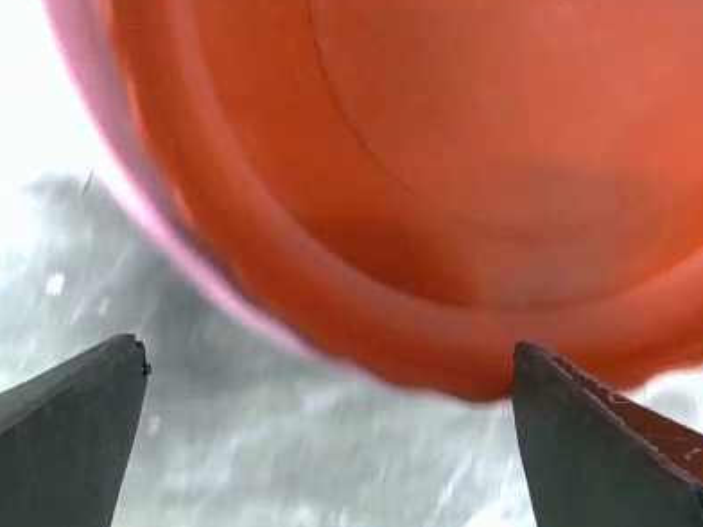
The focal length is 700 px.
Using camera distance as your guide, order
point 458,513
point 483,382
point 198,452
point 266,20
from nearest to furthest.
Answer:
point 266,20 → point 483,382 → point 198,452 → point 458,513

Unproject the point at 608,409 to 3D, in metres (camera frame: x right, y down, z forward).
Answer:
(0.038, 0.021, 0.102)

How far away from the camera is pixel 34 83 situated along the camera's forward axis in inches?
5.35

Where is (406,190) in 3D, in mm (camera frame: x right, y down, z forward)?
(12, -15, 149)

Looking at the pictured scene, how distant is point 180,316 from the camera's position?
0.164 metres

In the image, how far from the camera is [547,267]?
16.1 cm

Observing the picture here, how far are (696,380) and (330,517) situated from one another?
0.375ft

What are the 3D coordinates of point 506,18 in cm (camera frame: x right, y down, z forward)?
(3.1, -4.9, 14.0)

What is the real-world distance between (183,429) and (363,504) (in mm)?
58

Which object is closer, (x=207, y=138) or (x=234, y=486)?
(x=207, y=138)

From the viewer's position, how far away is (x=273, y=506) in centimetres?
19.5

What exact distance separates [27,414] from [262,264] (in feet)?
0.183

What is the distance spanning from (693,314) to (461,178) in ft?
0.213

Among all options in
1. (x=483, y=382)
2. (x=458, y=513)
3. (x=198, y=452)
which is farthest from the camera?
(x=458, y=513)

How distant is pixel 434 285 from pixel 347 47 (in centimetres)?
5.5

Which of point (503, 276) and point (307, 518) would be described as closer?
point (503, 276)

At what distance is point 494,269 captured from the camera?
15.9 cm

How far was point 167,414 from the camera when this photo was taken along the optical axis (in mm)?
175

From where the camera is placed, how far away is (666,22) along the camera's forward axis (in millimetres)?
147

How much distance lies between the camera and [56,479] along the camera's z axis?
0.106 m

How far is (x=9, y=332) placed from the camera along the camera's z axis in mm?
158

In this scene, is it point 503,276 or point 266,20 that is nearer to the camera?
point 266,20

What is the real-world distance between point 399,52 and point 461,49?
0.013 metres
